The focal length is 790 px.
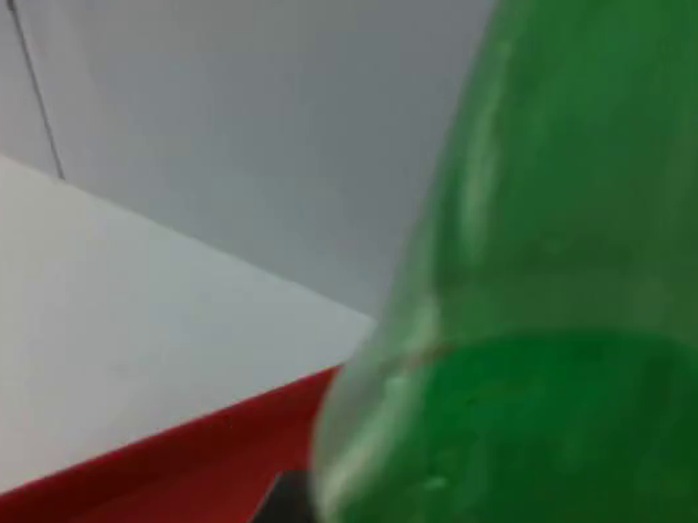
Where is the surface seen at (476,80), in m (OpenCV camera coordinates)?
(0.040, -0.056, 0.251)

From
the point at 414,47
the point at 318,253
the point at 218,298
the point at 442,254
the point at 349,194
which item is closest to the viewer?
the point at 414,47

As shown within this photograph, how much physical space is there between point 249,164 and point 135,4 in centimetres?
7.8

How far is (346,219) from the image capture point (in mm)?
322

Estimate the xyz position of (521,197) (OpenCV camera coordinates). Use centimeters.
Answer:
(5.7, -2.1, 26.4)

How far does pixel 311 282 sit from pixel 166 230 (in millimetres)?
98

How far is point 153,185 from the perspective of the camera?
396 mm

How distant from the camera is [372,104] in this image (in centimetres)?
28.2

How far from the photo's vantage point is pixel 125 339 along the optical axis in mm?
349

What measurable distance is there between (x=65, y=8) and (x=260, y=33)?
116mm

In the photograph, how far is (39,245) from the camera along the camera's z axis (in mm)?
411

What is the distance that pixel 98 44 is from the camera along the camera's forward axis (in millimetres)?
361

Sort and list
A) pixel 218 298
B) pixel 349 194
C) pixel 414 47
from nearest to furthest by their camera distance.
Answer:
pixel 414 47, pixel 349 194, pixel 218 298

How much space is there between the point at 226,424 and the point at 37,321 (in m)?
0.134

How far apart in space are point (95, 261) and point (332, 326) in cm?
13.1

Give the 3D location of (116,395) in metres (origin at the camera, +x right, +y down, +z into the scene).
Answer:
(-0.094, 0.054, 0.320)

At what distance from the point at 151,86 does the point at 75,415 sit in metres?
0.145

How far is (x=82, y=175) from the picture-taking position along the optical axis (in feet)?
1.422

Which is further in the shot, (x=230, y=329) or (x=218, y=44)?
(x=230, y=329)

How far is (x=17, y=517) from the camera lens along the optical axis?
0.252 m

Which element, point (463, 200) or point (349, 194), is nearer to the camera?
point (463, 200)

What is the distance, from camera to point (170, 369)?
33.2 cm

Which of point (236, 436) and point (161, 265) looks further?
point (161, 265)
